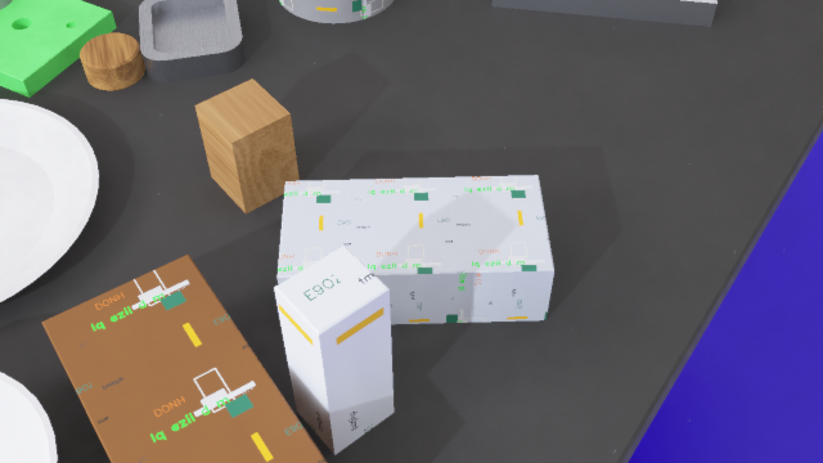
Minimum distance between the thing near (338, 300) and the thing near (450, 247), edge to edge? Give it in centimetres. About 3 cm
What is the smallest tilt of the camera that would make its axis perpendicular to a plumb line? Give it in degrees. About 48 degrees
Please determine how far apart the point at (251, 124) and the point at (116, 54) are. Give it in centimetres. About 16 cm
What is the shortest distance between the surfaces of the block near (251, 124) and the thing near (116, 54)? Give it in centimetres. About 11 cm
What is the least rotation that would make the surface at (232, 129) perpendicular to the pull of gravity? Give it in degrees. About 0 degrees
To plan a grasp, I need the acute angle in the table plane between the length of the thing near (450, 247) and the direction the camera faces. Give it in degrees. About 89 degrees
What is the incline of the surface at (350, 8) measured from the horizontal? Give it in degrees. About 89 degrees
